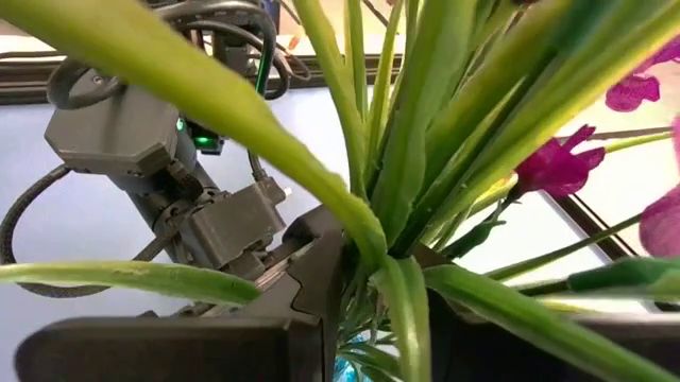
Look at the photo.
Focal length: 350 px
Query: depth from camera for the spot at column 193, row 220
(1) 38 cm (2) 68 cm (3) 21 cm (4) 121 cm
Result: (3) 21 cm
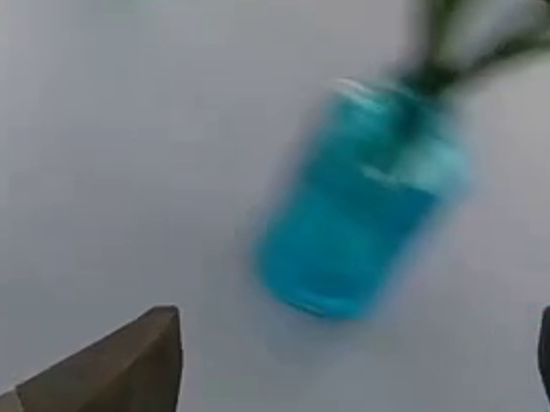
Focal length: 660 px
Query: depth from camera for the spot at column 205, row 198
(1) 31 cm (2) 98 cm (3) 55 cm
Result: (1) 31 cm
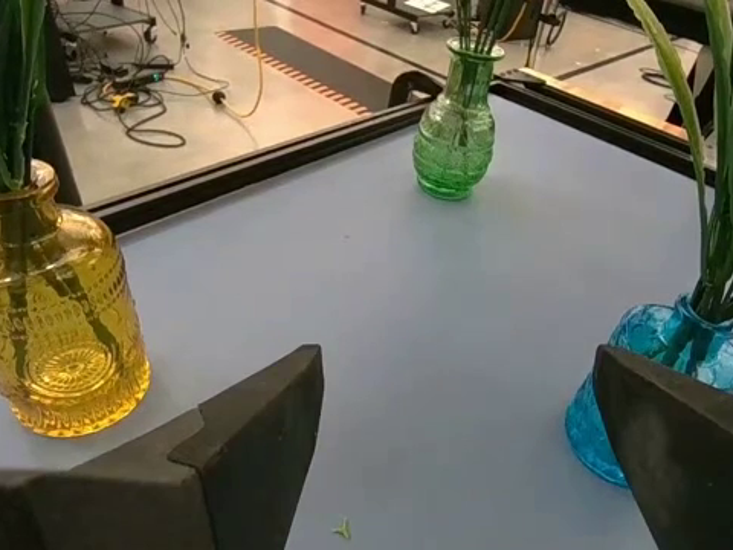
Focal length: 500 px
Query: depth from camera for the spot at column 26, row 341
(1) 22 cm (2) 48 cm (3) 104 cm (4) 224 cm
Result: (1) 22 cm
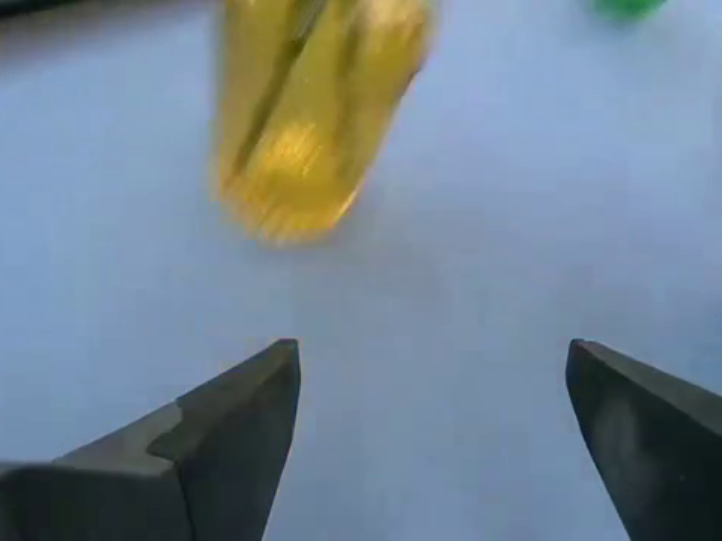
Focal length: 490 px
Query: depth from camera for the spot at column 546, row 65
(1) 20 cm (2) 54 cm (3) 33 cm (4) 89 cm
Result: (3) 33 cm
